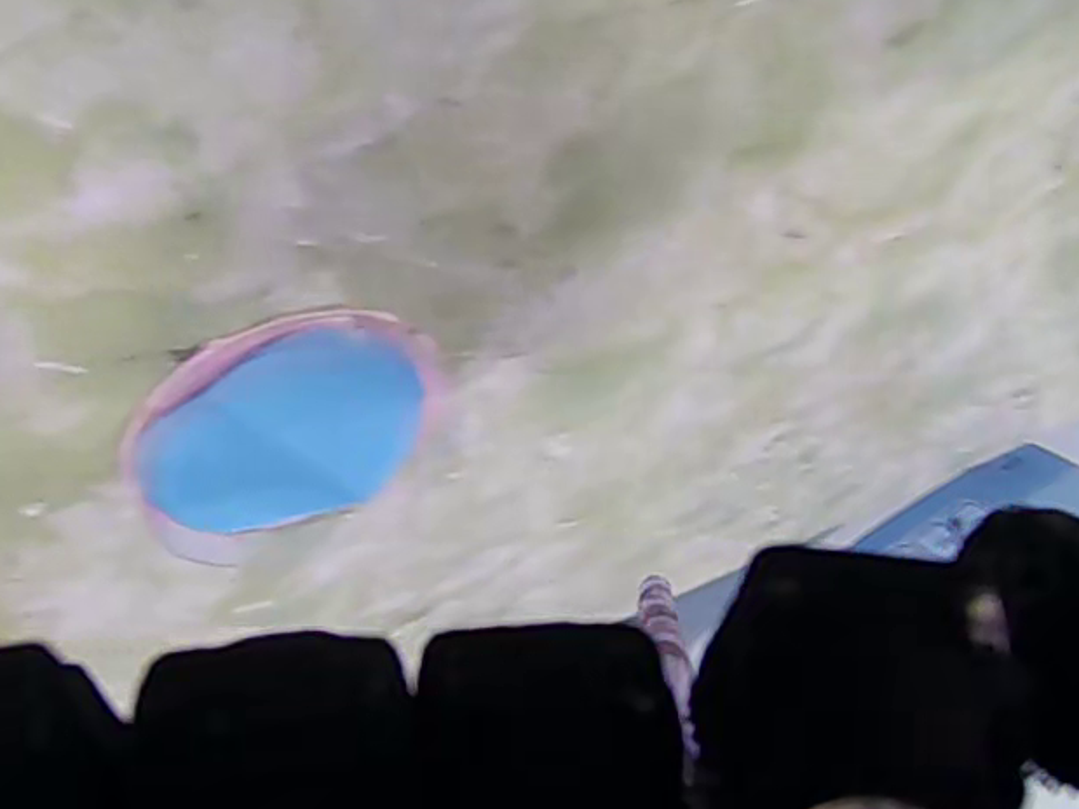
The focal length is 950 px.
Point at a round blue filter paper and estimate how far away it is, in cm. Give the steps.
Pixel: (288, 441)
Edge pixels: (136, 471), (425, 392)
Span in the image = sqrt((425 - 136)^2 + (471 - 392)^2) = 300 px
Physical span ≈ 7.9 cm
Distance = focal length * physical span / span in the image = 950 * 7.9 / 300 = 25.0 cm
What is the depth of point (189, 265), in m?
0.198
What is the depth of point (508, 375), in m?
0.287
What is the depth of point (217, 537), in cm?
28.2
